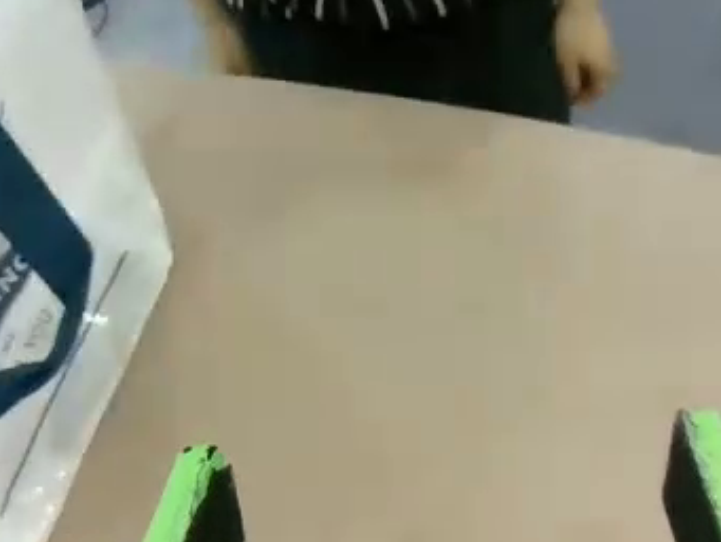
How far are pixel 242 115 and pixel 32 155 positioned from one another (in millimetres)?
264

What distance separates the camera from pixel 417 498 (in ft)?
1.517

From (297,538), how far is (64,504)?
168mm

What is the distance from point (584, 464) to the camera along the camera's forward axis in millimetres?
455

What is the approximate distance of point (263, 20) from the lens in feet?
2.432

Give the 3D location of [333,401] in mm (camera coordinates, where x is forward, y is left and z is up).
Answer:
(504, 18, -86)

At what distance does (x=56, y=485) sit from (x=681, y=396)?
0.422m

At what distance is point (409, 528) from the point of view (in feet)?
1.488

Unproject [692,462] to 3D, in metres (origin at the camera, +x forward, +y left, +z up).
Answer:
(0.108, -0.051, -0.029)

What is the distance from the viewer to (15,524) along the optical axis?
0.462 m

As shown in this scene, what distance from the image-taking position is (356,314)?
0.535 m

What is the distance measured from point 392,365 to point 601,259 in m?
0.164

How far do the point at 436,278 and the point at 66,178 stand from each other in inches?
10.15

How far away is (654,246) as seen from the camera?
1.710 ft

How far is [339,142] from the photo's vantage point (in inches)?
24.28

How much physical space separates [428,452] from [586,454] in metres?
0.100

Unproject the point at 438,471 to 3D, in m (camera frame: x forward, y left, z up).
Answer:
(0.469, -0.050, -0.124)

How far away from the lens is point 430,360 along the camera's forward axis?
50.8 centimetres
